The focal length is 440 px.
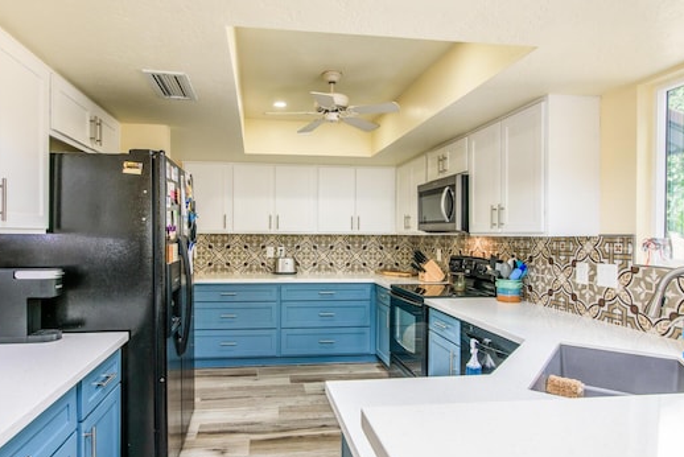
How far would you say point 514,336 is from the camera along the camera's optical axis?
2014mm

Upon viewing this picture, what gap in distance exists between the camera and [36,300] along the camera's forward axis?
1.84 meters

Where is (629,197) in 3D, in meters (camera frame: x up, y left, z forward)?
(0.15, -1.45, 2.24)

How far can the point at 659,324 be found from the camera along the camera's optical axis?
2003mm

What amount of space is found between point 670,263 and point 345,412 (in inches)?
69.5

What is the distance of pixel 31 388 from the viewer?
128 centimetres

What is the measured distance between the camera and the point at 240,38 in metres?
2.61

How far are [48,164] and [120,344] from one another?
0.86 metres

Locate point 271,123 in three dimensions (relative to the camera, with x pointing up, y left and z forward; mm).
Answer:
(1015, 689, 4330)

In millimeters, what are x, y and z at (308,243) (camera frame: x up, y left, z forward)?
(-177, 380, 4940)

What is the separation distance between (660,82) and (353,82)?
1930mm

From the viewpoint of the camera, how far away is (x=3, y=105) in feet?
5.32

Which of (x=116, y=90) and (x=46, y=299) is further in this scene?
(x=116, y=90)

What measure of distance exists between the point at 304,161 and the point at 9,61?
10.00 feet

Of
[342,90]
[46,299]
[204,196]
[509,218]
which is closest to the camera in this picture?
[46,299]

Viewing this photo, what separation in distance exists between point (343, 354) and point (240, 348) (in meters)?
1.01

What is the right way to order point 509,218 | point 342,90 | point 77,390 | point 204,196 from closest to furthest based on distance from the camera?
point 77,390 < point 509,218 < point 342,90 < point 204,196

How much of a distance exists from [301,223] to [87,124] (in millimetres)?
2518

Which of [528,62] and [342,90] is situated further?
[342,90]

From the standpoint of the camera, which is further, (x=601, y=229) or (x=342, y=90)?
(x=342, y=90)

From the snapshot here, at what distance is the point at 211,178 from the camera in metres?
4.54

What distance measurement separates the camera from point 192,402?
9.69 ft

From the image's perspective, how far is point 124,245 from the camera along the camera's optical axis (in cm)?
206
